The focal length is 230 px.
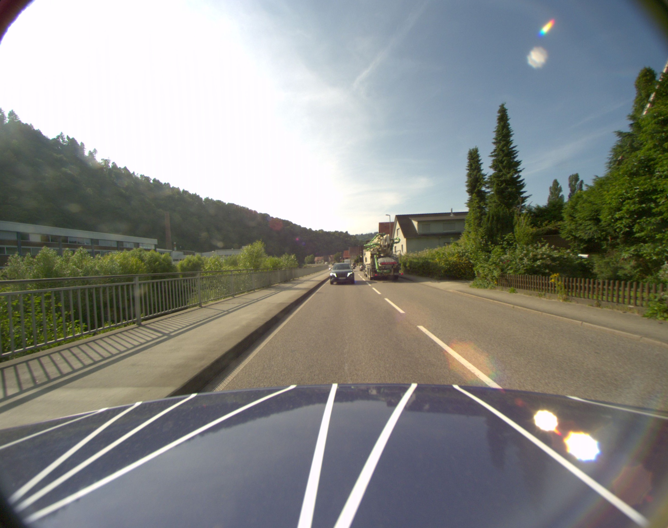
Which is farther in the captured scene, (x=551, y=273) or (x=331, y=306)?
(x=551, y=273)

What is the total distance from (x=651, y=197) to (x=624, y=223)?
148 cm

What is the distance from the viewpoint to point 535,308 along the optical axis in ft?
23.5

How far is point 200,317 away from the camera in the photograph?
699 centimetres

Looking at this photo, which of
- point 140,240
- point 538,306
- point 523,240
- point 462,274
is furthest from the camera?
point 140,240

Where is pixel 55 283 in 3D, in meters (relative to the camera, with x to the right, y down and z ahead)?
(-29.28, 1.75, 24.53)

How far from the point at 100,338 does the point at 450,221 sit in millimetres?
39581

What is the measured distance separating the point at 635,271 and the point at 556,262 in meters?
2.37

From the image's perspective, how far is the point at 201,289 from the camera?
8051 mm

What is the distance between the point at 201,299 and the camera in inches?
317

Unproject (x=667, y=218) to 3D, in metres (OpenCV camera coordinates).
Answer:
(9.35, -1.36, 6.60)

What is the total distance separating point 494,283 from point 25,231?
2656 inches

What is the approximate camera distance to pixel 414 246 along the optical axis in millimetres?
36028

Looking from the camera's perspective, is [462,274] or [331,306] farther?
[462,274]

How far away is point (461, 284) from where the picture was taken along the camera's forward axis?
49.6 feet

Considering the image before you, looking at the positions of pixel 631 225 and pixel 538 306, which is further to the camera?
pixel 631 225

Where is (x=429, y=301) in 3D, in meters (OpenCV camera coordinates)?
(3.89, 1.44, 9.68)

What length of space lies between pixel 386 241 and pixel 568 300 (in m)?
10.9

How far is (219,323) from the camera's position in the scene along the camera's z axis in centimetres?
625

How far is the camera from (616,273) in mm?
10464

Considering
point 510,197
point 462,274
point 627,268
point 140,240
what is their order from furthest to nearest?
point 140,240 → point 510,197 → point 462,274 → point 627,268

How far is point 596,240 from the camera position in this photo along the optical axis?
10563 mm

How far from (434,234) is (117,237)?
7151cm
